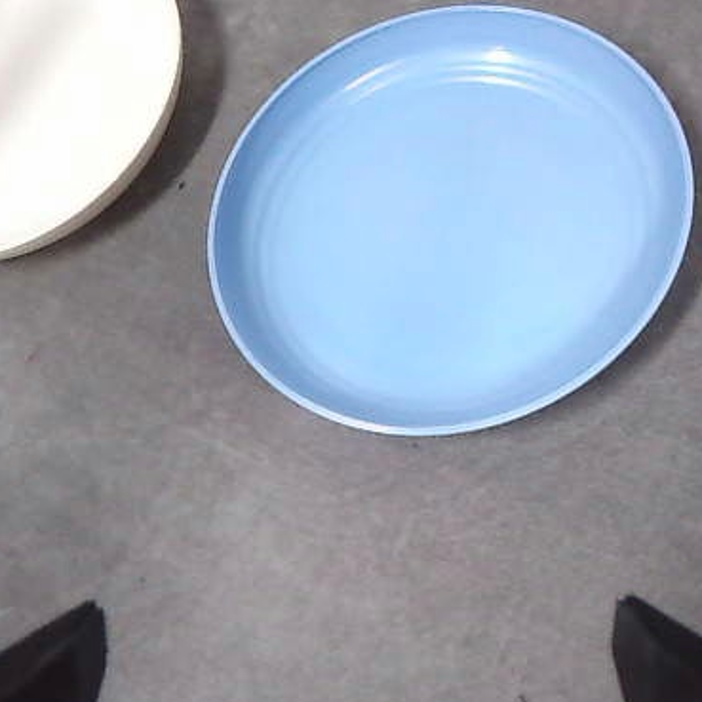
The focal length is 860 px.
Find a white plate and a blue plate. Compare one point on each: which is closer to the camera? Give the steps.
White plate: at (8, 99), depth: about 45.8 cm
Blue plate: at (451, 215), depth: about 37.3 cm
Comparison: 37.3 < 45.8
Closer to the camera: blue plate
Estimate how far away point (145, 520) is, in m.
0.368
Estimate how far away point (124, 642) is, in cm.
35.3
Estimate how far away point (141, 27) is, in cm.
44.3
